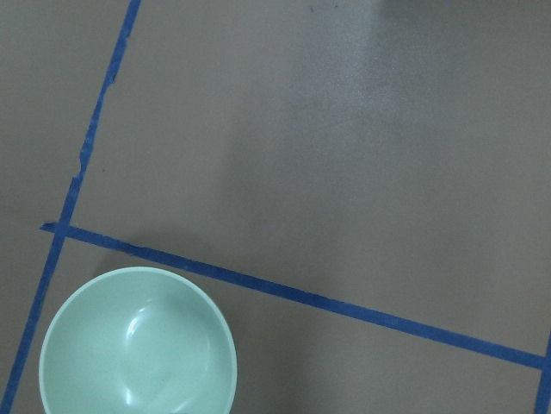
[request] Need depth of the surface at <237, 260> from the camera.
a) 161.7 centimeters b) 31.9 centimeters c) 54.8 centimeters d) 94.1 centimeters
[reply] b
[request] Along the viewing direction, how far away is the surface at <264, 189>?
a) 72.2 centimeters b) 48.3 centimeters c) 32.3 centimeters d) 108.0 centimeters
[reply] c
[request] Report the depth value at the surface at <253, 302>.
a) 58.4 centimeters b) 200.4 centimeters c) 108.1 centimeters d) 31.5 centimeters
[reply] d
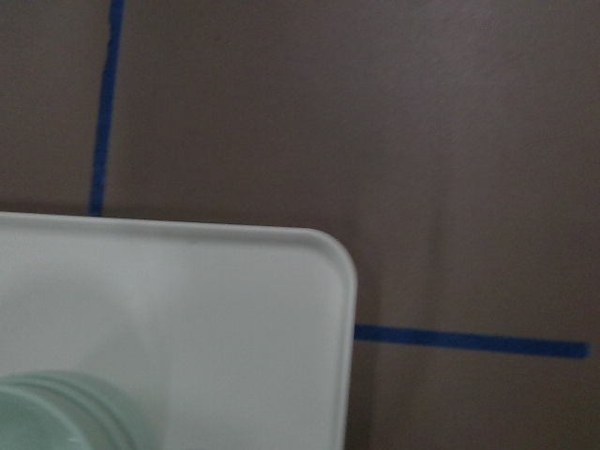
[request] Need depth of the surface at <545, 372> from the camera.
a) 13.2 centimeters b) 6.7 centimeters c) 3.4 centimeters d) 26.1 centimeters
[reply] d
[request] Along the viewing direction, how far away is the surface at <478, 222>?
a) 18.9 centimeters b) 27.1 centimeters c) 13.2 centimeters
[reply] b
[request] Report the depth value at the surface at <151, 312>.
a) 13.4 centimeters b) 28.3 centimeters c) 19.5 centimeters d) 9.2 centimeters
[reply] b
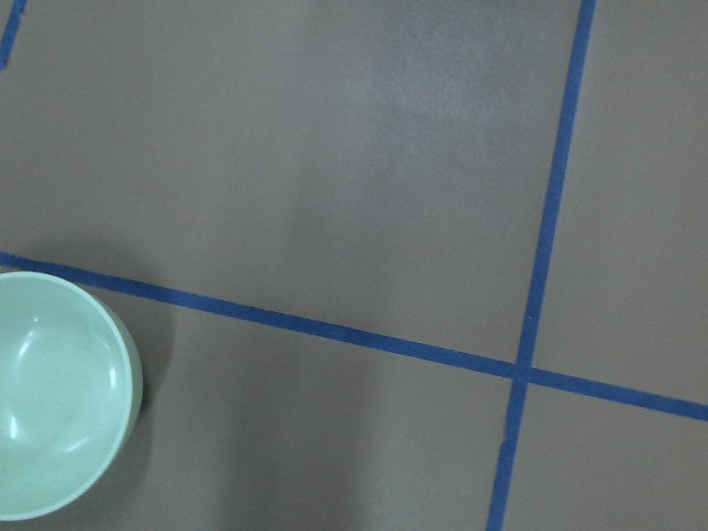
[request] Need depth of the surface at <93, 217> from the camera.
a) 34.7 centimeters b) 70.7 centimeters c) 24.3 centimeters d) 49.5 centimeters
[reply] a
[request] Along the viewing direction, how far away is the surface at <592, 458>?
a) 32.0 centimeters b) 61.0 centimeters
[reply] a
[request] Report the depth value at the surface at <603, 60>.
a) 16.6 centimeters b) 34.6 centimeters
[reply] b
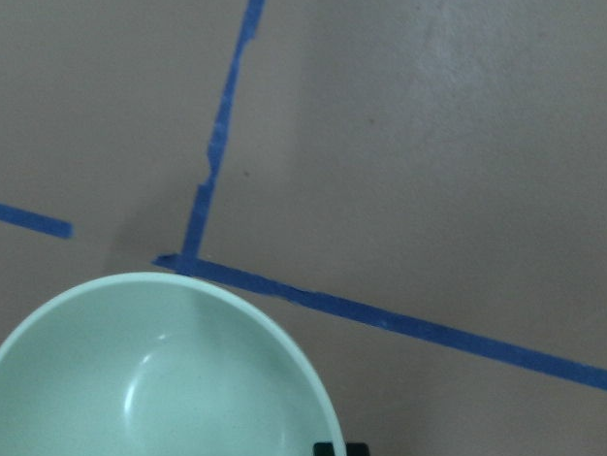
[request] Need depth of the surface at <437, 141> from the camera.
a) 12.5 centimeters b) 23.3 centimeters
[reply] b
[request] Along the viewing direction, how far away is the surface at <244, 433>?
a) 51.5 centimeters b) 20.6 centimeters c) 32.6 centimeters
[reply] b
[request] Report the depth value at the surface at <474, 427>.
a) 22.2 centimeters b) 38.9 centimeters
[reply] a
